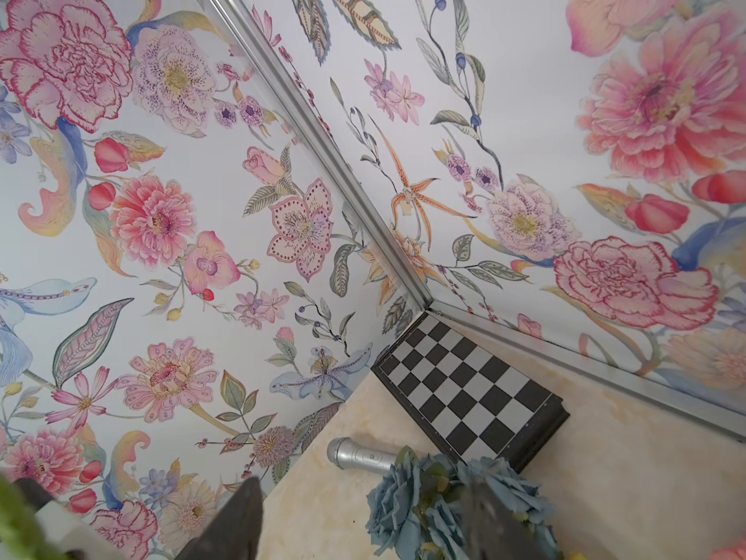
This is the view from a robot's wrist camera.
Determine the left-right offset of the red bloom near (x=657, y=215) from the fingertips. Should be 24.9cm right.
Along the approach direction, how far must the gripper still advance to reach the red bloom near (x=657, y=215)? Approx. 23.7cm.
